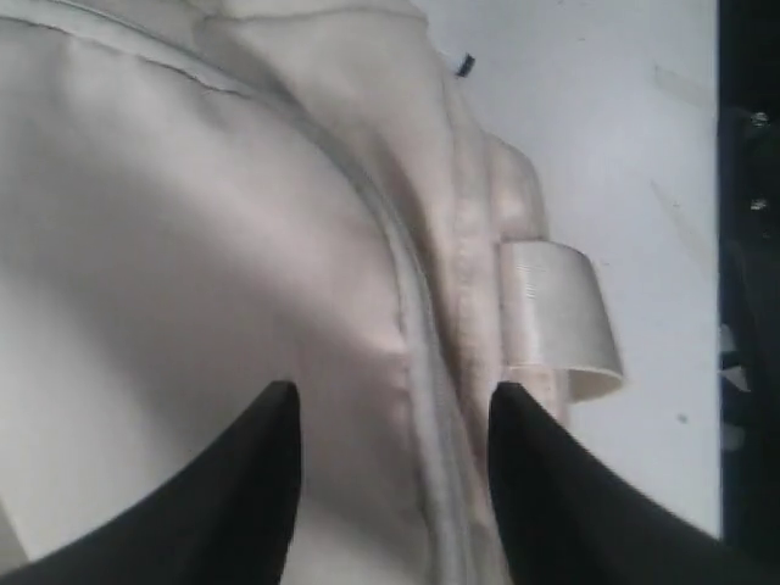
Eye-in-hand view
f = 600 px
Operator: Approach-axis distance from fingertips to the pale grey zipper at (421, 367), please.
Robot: around 4.2cm
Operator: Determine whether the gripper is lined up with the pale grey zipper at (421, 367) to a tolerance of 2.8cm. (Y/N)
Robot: Y
